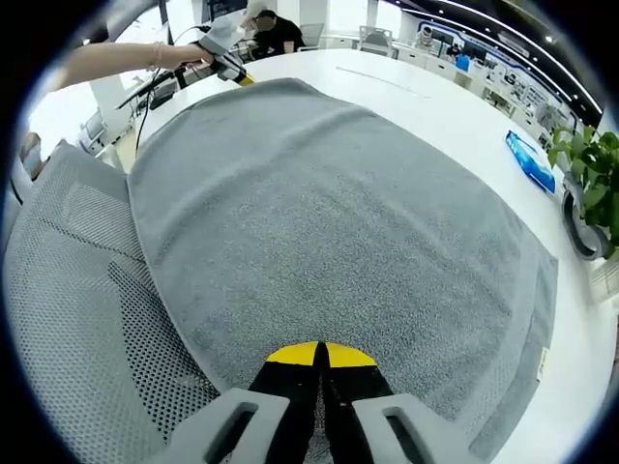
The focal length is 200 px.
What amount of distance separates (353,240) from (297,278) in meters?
0.05

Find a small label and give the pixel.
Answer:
[542,361]

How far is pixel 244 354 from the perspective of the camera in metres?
0.11

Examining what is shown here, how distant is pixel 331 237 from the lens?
15.3 cm

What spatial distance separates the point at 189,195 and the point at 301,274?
0.15 meters

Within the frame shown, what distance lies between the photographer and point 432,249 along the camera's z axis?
14.8cm

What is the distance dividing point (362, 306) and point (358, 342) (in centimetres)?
2.4

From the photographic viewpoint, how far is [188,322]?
12.0 cm

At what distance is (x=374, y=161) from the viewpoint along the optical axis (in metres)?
0.20

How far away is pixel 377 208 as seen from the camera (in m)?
0.17

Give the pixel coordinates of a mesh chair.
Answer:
(77,309)

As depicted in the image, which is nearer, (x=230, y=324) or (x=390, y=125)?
(x=230, y=324)

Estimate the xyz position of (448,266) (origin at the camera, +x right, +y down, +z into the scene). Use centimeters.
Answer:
(10.7, 1.7, 14.1)

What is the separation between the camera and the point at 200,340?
4.51 inches

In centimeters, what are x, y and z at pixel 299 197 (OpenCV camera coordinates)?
(-1.5, -4.2, 17.2)

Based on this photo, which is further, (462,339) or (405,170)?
(405,170)

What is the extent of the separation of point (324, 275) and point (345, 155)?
0.14 meters

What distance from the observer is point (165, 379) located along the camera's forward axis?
9.6 centimetres

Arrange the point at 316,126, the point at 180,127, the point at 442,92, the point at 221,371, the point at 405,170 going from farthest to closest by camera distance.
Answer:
the point at 442,92, the point at 180,127, the point at 316,126, the point at 405,170, the point at 221,371
